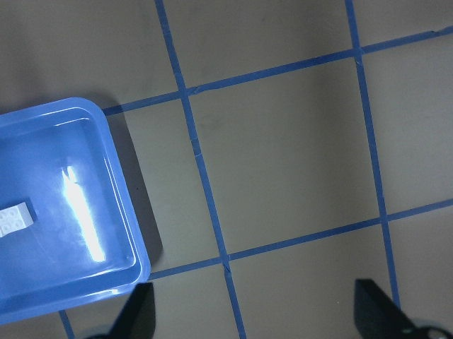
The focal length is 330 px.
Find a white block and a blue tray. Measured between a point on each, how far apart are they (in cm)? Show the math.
White block: pixel (15, 217), depth: about 42.7 cm
Blue tray: pixel (81, 254), depth: about 46.0 cm
Gap across the image: about 9.2 cm
Depth gap = 46.0 - 42.7 = 3.3 cm
Straight-line distance = sqrt(gap across the image^2 + depth gap^2) = sqrt(9.2^2 + 3.3^2) = 9.8 cm
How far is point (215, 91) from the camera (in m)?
0.435
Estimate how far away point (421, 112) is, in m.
0.453
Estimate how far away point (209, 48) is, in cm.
42.5
